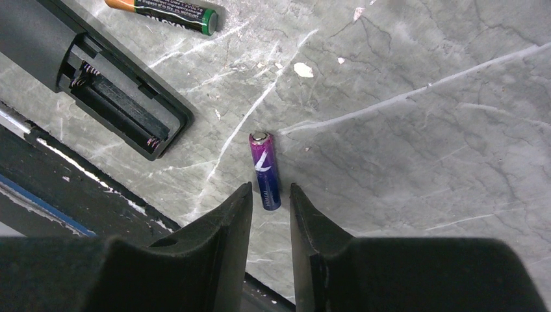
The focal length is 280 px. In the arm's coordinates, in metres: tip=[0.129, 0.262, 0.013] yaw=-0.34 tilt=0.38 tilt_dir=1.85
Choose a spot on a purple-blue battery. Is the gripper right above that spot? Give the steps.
Purple-blue battery: pixel (260, 142)
Going straight down, the gripper lands at: (269, 190)
Offset right in the picture: about -0.002 m
Offset up in the picture: about 0.032 m
Picture right, in the arm's axes = (cos(yaw), sin(yaw)) = (cos(-0.34), sin(-0.34)) = (0.943, -0.333)
Picture up, in the arm's axes = (-sin(yaw), cos(yaw)) = (0.333, 0.943)
Move = offset right * picture right + offset up * picture up = -0.002 * (0.943, -0.333) + 0.032 * (0.333, 0.943) = (0.009, 0.031) m
Target = tip + move = (0.129, 0.262) + (0.009, 0.031) = (0.138, 0.293) m
Length of the move = sqrt(0.009^2 + 0.031^2) = 0.032 m
Lined up (within 0.02 m)? 0.032 >= 0.02, so no
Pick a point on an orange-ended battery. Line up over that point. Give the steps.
Orange-ended battery: pixel (179, 13)
Going straight down, the gripper lands at: (269, 190)
Offset right in the picture: about -0.031 m
Offset up in the picture: about 0.085 m
Picture right, in the arm's axes = (cos(yaw), sin(yaw)) = (cos(-0.34), sin(-0.34)) = (0.943, -0.333)
Picture up, in the arm's axes = (-sin(yaw), cos(yaw)) = (0.333, 0.943)
Move = offset right * picture right + offset up * picture up = -0.031 * (0.943, -0.333) + 0.085 * (0.333, 0.943) = (-0.001, 0.090) m
Target = tip + move = (0.129, 0.262) + (-0.001, 0.090) = (0.128, 0.352) m
Length of the move = sqrt((-0.001)^2 + 0.090^2) = 0.090 m
Lined up already (within 0.02 m)? 0.090 >= 0.02, so no
